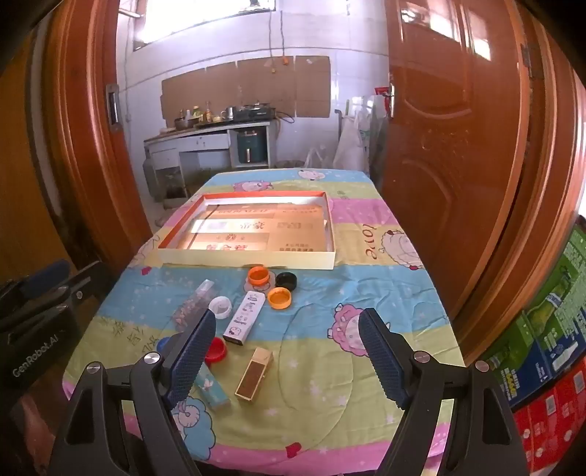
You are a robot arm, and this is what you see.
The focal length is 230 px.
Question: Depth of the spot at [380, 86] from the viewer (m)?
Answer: 1.647 m.

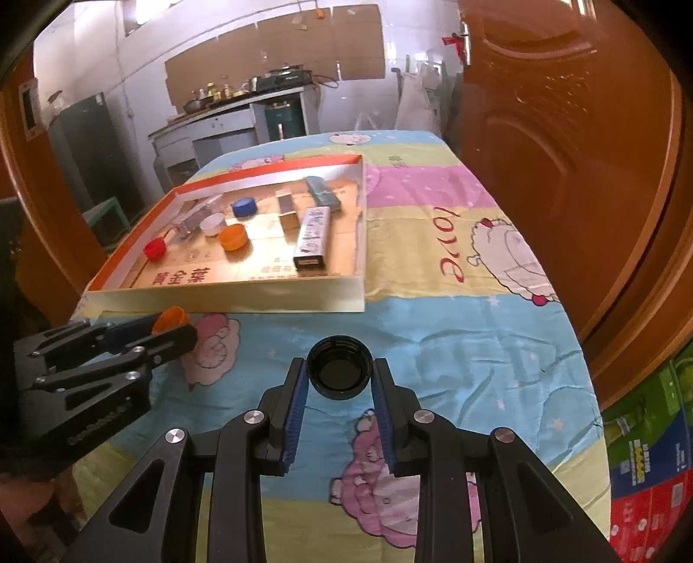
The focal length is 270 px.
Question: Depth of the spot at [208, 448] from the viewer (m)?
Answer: 0.066 m.

